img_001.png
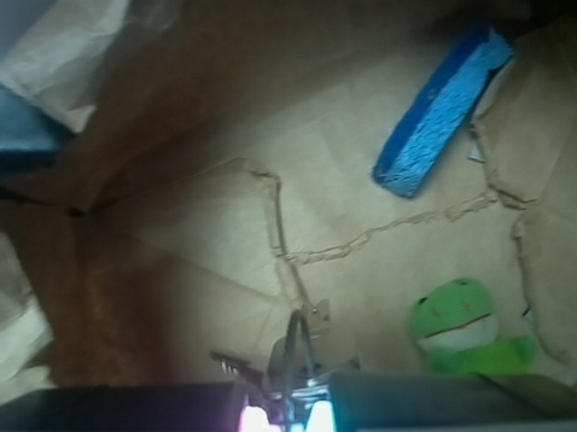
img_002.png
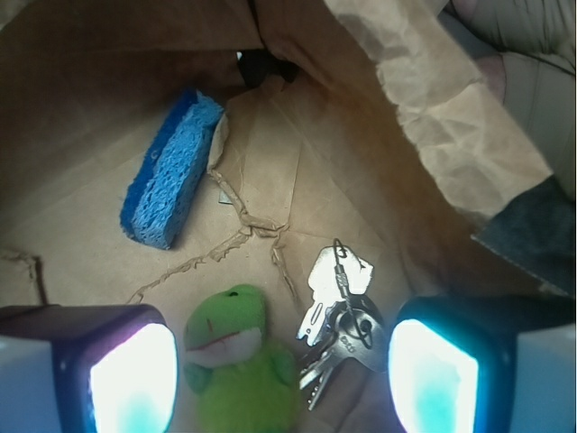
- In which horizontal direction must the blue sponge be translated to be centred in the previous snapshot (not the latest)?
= left
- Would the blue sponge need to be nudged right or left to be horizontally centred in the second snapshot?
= right
